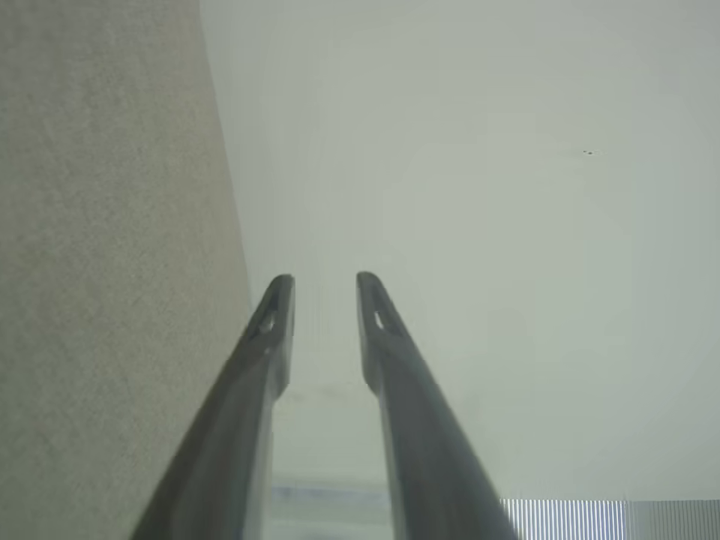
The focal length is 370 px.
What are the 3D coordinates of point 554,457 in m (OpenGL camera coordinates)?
(0.447, -0.433, -0.857)

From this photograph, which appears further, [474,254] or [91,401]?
[474,254]

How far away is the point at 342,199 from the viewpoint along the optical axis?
613mm

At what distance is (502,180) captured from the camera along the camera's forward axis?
59.9cm

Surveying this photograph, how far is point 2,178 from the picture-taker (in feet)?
0.387

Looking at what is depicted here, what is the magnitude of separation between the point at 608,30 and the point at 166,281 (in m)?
0.617

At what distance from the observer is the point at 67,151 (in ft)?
0.477

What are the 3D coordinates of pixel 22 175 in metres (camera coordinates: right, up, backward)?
(-0.127, 0.036, -0.126)

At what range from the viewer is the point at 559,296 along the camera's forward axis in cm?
68.7

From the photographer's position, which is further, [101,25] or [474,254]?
[474,254]

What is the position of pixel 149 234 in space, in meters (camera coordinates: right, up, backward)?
(-0.124, 0.021, -0.207)

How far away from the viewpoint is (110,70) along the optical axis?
16.8 cm

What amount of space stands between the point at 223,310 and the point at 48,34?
23.7 centimetres

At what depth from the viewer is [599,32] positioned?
1.572 feet

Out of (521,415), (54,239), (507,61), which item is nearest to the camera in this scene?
(54,239)

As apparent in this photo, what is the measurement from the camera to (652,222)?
0.628m

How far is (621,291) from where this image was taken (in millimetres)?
670

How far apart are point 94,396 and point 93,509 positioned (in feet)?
0.193

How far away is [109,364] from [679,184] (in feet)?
2.580

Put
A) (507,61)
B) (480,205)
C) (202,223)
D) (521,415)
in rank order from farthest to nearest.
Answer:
(521,415)
(480,205)
(507,61)
(202,223)

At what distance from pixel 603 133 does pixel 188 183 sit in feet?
1.949

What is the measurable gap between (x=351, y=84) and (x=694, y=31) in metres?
0.468
